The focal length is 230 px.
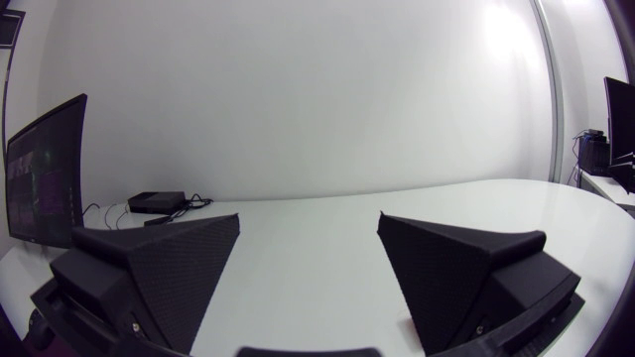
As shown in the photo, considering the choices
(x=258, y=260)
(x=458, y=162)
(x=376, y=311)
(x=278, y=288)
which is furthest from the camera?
(x=458, y=162)

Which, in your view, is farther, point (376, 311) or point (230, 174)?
point (230, 174)

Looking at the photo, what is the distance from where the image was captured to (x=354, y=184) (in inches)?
31.60

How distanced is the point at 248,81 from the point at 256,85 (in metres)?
0.033

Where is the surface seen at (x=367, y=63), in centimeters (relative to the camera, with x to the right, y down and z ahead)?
(21.2, -34.0, 71.6)

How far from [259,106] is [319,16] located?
1.295ft

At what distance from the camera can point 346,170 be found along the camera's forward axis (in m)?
0.793

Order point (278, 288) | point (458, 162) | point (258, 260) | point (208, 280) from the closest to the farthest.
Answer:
1. point (208, 280)
2. point (278, 288)
3. point (258, 260)
4. point (458, 162)

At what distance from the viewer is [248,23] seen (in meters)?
0.689

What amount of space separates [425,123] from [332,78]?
380 mm

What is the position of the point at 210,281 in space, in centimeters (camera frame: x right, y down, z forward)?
(-3.7, 4.7, 7.3)

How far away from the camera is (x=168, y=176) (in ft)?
2.680

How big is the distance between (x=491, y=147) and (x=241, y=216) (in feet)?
3.485

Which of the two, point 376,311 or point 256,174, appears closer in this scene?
point 376,311

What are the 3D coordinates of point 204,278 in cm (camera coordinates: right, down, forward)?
(-3.8, 4.3, 6.9)

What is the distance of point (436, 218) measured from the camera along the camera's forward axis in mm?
523

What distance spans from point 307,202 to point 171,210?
1.608ft

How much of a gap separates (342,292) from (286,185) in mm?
522

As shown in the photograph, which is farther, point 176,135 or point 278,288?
point 176,135

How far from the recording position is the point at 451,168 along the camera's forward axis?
2.557 ft

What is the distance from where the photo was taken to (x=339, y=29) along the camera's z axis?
2.271 feet

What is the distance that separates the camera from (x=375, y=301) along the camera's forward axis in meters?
0.285

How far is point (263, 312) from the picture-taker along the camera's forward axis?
0.926 ft
